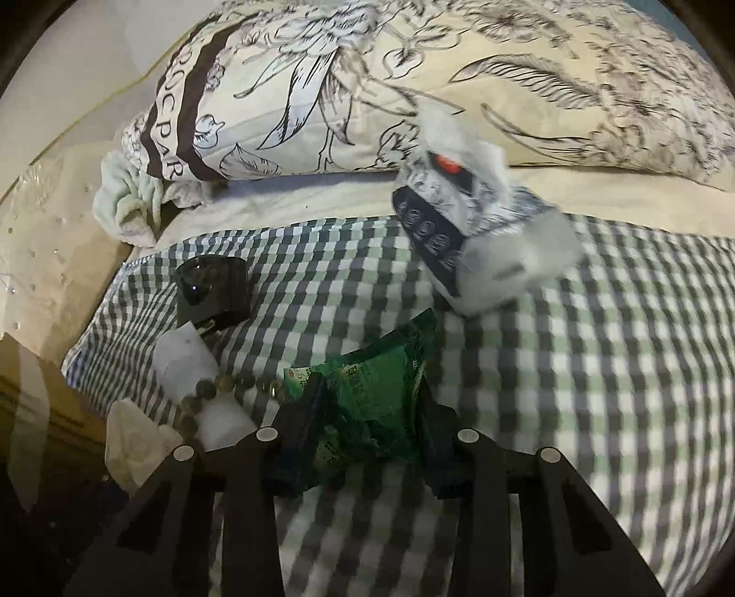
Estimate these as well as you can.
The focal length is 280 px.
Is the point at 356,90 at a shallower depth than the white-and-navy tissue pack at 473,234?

no

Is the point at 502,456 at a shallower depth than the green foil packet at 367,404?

yes

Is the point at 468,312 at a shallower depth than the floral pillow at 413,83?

yes

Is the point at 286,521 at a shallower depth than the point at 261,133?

yes

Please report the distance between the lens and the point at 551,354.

The camera is 0.114 m from the point at 551,354.

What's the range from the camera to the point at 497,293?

Looks like 0.127 m.

